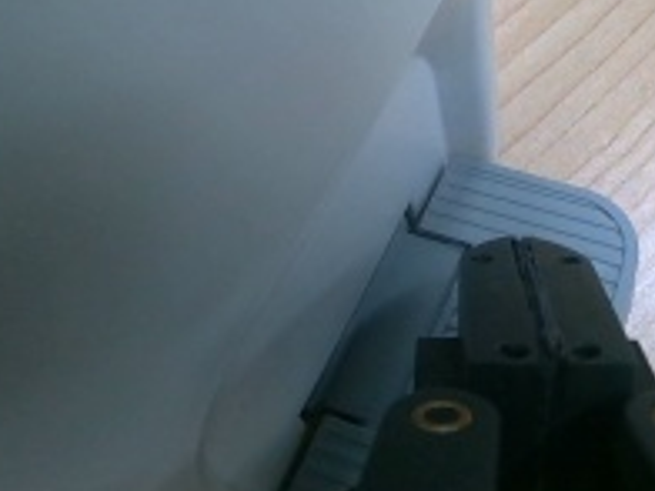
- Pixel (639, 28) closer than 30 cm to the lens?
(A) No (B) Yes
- B
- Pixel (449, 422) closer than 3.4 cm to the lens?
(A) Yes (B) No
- B
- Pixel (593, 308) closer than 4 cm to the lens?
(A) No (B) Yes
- A
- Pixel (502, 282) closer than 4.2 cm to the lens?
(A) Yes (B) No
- B
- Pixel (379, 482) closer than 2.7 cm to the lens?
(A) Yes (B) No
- B
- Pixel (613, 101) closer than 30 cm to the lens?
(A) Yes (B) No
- A
